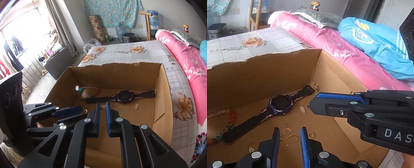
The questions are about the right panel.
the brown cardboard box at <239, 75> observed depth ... 187 millimeters
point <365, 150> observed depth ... 220 millimeters
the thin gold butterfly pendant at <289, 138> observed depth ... 214 millimeters
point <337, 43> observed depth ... 597 millimeters
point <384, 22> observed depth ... 2159 millimeters
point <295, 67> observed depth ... 256 millimeters
